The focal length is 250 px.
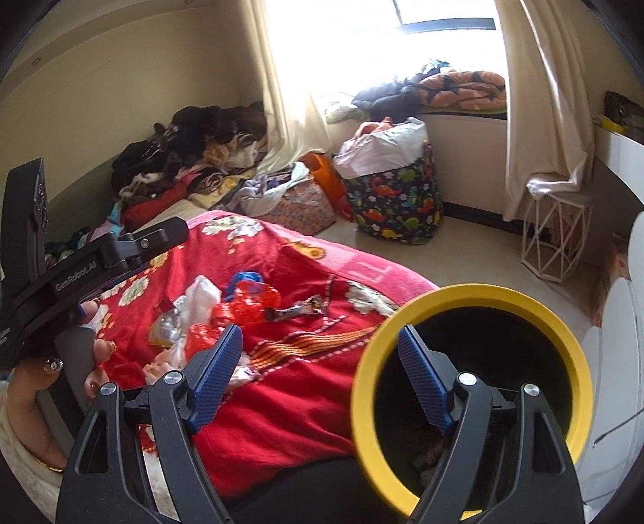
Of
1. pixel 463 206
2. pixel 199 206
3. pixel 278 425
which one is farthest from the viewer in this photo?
pixel 199 206

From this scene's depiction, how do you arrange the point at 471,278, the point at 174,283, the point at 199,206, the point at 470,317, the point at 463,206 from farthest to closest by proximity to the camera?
the point at 199,206, the point at 463,206, the point at 471,278, the point at 174,283, the point at 470,317

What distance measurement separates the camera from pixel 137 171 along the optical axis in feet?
4.377

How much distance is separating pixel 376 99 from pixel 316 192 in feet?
2.418

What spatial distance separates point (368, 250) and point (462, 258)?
0.505 meters

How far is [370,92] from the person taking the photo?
130.2cm

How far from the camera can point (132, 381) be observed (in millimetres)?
262

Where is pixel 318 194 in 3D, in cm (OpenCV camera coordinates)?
(-1.3, -45.7, 156.7)

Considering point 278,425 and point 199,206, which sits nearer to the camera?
point 278,425

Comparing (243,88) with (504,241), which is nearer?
(504,241)

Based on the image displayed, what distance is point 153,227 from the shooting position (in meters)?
0.120

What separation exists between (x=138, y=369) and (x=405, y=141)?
1208mm

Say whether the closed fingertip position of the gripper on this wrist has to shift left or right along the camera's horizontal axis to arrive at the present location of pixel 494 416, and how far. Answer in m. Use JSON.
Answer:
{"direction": "right", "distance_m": 0.058}

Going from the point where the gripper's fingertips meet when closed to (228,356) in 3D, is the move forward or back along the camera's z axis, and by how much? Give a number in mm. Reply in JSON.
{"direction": "back", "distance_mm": 29}

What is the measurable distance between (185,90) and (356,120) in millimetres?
1816

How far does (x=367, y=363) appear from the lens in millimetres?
211

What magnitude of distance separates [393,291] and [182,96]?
2.690m

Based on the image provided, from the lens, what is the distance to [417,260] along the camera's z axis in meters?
1.154

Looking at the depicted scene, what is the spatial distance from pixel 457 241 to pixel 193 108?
2108 mm

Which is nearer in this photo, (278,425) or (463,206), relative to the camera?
(278,425)

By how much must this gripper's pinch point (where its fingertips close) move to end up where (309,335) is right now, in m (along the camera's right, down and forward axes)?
(-0.015, 0.050, 0.166)

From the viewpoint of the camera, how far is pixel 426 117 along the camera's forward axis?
1112 millimetres

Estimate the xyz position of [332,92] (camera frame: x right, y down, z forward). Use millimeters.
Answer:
(96, -1360, 1613)

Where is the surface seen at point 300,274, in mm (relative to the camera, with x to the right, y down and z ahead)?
(-32, 16, 387)

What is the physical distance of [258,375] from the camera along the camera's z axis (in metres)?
0.253

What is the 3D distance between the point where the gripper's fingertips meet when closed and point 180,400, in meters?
0.081

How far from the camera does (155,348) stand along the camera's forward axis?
0.995 ft
